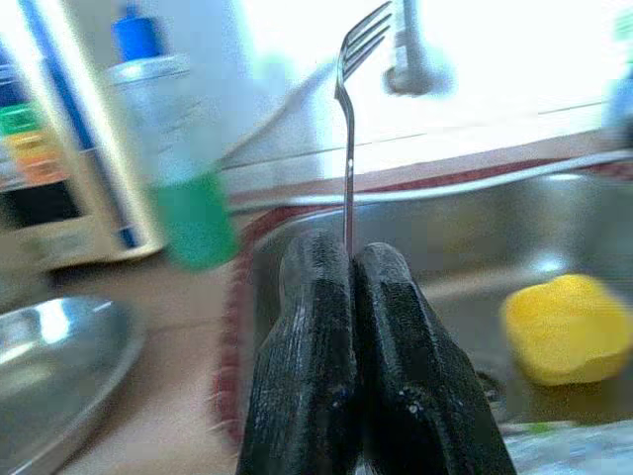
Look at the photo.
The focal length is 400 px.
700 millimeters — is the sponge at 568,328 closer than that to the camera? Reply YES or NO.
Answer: YES.
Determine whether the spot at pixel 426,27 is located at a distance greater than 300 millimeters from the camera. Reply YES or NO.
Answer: YES.
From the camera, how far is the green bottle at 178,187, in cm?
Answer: 31.9
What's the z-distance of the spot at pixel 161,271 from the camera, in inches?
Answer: 13.9
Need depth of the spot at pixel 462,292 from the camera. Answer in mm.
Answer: 488
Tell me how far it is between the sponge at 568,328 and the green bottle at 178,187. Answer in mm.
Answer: 374
